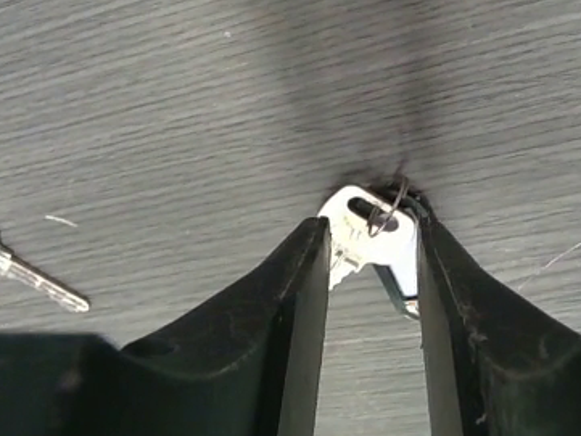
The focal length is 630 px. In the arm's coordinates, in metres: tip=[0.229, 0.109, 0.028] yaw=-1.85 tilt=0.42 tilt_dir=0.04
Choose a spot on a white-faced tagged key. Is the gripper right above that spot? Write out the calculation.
White-faced tagged key: pixel (359, 218)
Going straight down, the gripper lands at: (381, 198)
Error right in the picture: about -0.005 m
Error up in the picture: about -0.007 m
Picture right, in the arm's axes = (cos(yaw), sin(yaw)) = (cos(-1.85), sin(-1.85)) = (-0.276, -0.961)
Picture up, in the arm's axes = (-sin(yaw), cos(yaw)) = (0.961, -0.276)
Move = error right * picture right + error up * picture up = -0.005 * (-0.276, -0.961) + (-0.007) * (0.961, -0.276) = (-0.005, 0.007) m
New position = tip + move = (0.229, 0.109) + (-0.005, 0.007) = (0.224, 0.116) m
Length of the move = sqrt((-0.005)^2 + 0.007^2) = 0.009 m
Lined up (within 0.02 m)? 0.009 < 0.02, so yes
